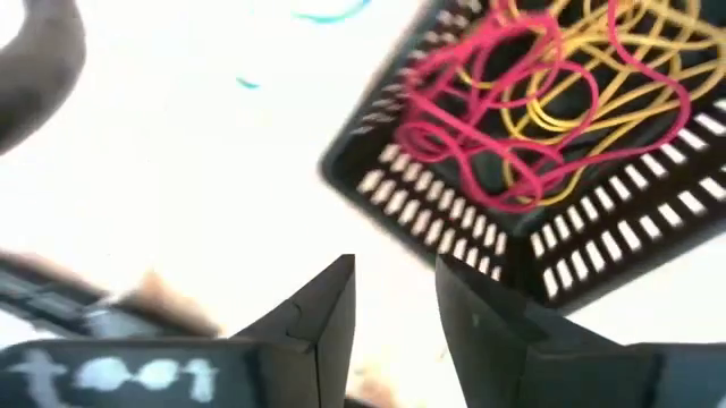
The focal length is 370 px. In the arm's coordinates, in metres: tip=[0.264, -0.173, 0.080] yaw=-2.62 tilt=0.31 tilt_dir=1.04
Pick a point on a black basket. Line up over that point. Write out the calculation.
Black basket: at (454, 234)
Going straight down, the gripper lands at: (427, 182)
Offset right in the image ≈ 0.014 m
Offset up in the image ≈ -0.017 m
Image right, in the arm's axes = (cos(yaw), sin(yaw)) = (cos(-2.62), sin(-2.62)) = (-0.867, -0.498)
Image up, in the arm's axes = (-sin(yaw), cos(yaw)) = (0.498, -0.867)
Move = offset right * image right + offset up * image up = 0.014 * (-0.867, -0.498) + (-0.017) * (0.498, -0.867) = (-0.021, 0.008) m
Goal = tip + move = (0.264, -0.173) + (-0.021, 0.008) = (0.243, -0.165) m
Distance to move = sqrt((-0.021)^2 + 0.008^2) = 0.022 m
Already lined up (within 0.02 m)? 0.022 >= 0.02, so no
